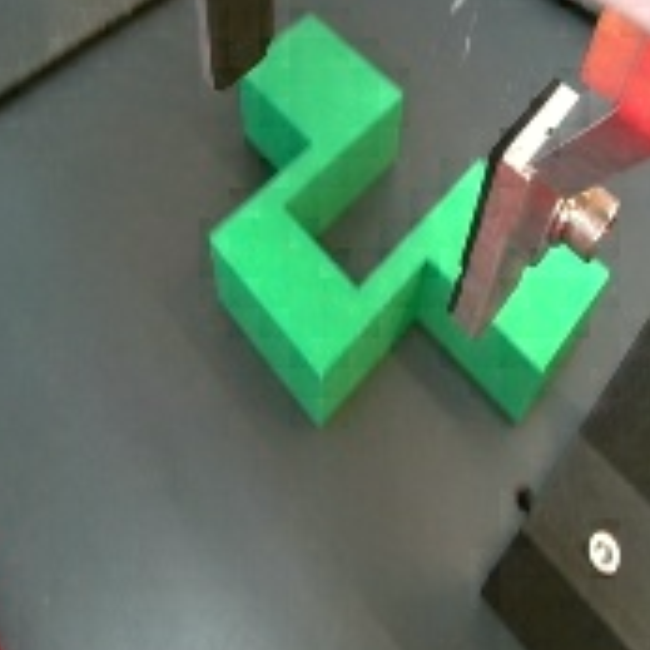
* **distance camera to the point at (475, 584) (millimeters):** 199
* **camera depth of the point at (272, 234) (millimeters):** 220
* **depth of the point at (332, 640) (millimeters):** 191
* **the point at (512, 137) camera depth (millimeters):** 111
